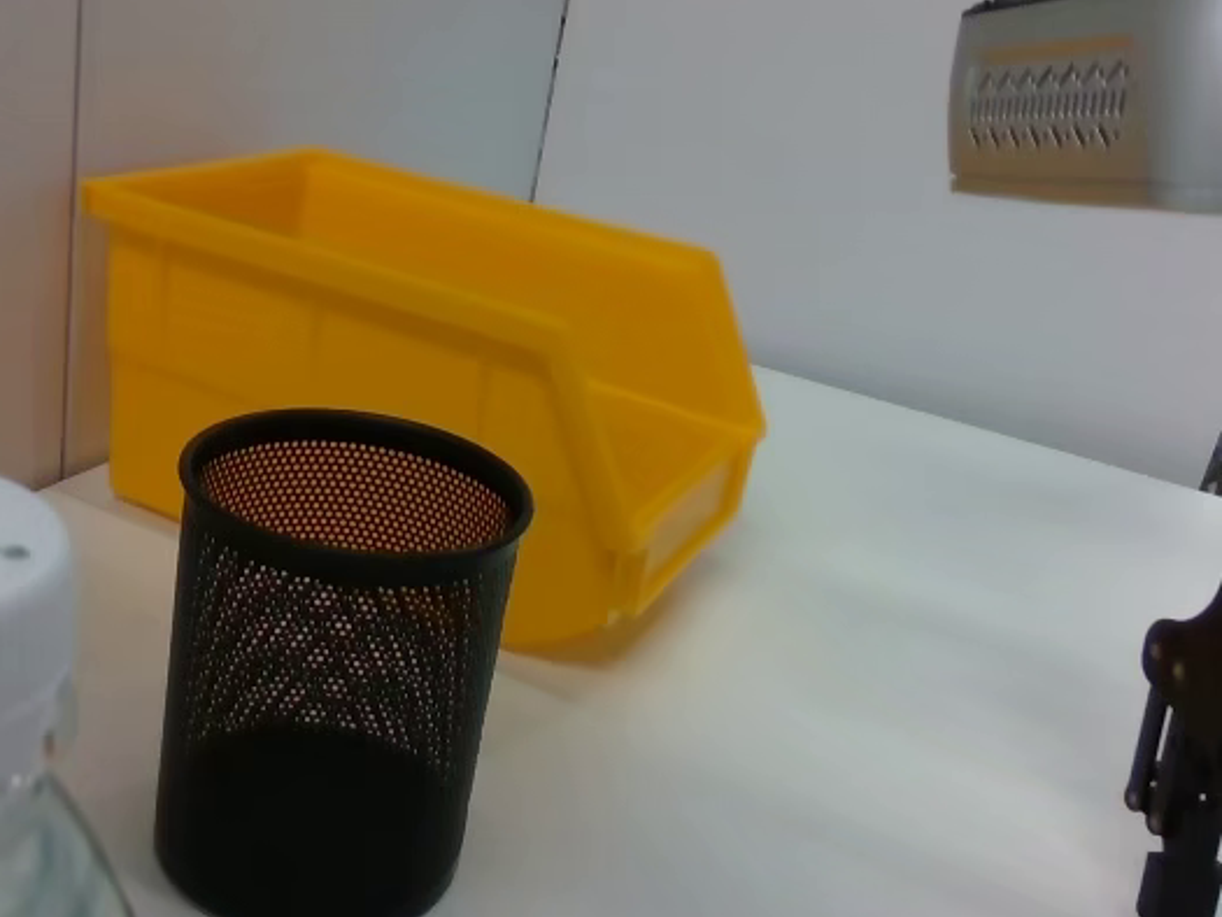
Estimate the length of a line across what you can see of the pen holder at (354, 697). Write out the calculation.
Real size ≈ 7.4 cm
Opposite edges: (171, 664), (489, 686)
Apparent size = √((489 − 171)² + (686 − 664)²) = 319 px
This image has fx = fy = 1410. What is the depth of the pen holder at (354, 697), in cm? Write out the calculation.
Distance from the camera = focal length × real size / apparent size = 1410 × 7.4 / 319 = 32.7 cm
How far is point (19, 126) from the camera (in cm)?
46.8
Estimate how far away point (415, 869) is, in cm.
33.7
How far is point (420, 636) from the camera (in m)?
0.310
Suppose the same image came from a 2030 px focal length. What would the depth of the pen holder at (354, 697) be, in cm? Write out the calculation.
Distance from the camera = focal length × real size / apparent size = 2030 × 7.4 / 319 = 47.1 cm
